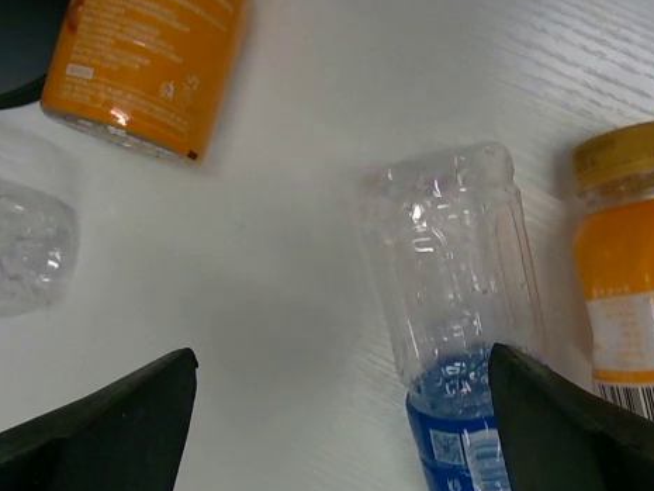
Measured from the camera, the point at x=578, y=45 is 22.5 centimeters away.
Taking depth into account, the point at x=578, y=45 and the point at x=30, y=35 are 24.1 centimeters apart.
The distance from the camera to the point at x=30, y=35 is 26.7 centimeters.
